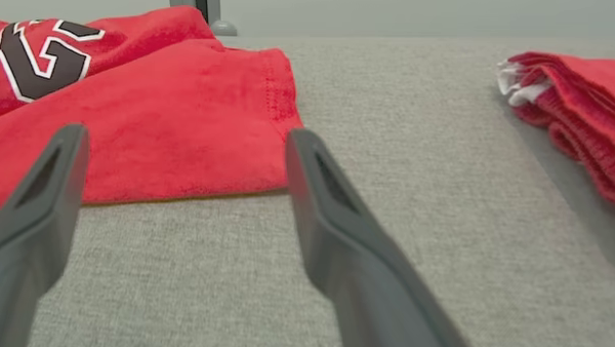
Measured from the camera, the surface at <246, 253> is 21.2 cm away.
The surface at <383, 196> has a depth from the camera of 24.4 cm.
In camera coordinates, the surface at <576, 326> has a depth of 20.3 cm.
